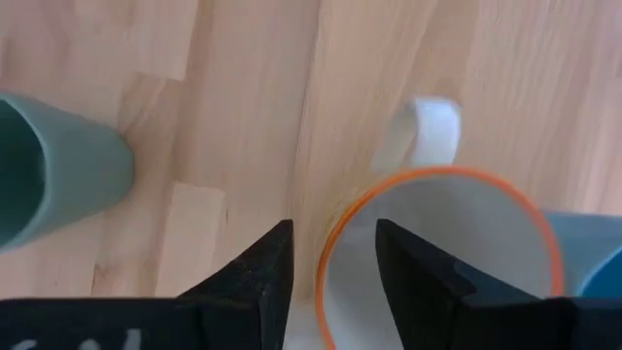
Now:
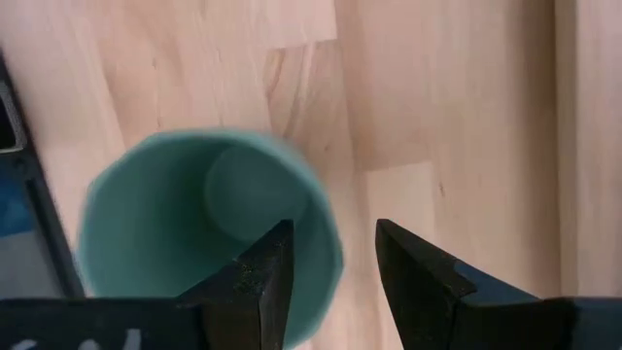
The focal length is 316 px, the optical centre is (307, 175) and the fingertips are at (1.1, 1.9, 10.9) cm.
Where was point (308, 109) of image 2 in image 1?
[146, 124]
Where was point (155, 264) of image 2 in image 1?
out of view
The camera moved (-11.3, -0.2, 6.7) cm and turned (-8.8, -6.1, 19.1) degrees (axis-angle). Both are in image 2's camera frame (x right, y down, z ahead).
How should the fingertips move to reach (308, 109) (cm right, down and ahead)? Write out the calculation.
Match in image 1: (146, 124)
Lens distortion: small
Without the rotation = (146, 124) rotated by (8.8, 6.1, -19.1) degrees = (167, 127)
Disparity in x = 167 - 308 = -141 px
Pixels from centre = 167 - 307 = -140 px
Depth = (focal length × move right - pixels from centre × move ahead) / disparity = (316 × (-11.3) - (-140) × 6.7) / (-141) = (-3570.8 - (-938)) / (-141) = -2632.8 / (-141) = 18.7 cm
Right of the camera = (x - centre x) × depth / focal length = (308 - 307) × 18.7 / 316 = 0.1 cm
Down from the camera = (y - centre y) × depth / focal length = (109 - 175) × 18.7 / 316 = -3.9 cm
From the fingertips = (right, down, depth) - fingertips = (0.1, -3.9, 18.7) - (1.1, 1.9, 10.9) = (-1.0, -5.8, 7.8) cm
Between the fingers? no
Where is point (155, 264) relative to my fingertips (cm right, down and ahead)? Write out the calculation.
Match in image 1: out of view, so can't triangulate
Estimated depth ≈ 13.2 cm
Right of the camera = (x - centre x) × depth / focal length = (155 - 307) × 13.2 / 316 = -6.3 cm
Down from the camera = (y - centre y) × depth / focal length = (264 - 175) × 13.2 / 316 = 3.7 cm
From the fingertips = (right, down, depth) - fingertips = (-6.3, 3.7, 13.2) - (1.1, 1.9, 10.9) = (-7.4, 1.8, 2.3) cm
Between the fingers? no
